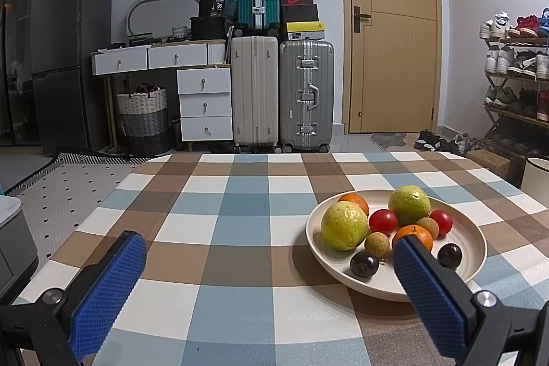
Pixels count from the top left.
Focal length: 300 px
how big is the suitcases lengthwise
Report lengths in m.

Roughly 0.70 meters at its longest.

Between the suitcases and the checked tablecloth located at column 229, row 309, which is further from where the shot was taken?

The suitcases are the more distant one.

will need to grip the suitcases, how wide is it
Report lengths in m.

0.29 meters

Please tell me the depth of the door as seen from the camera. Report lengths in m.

I'd say 2.13 meters.

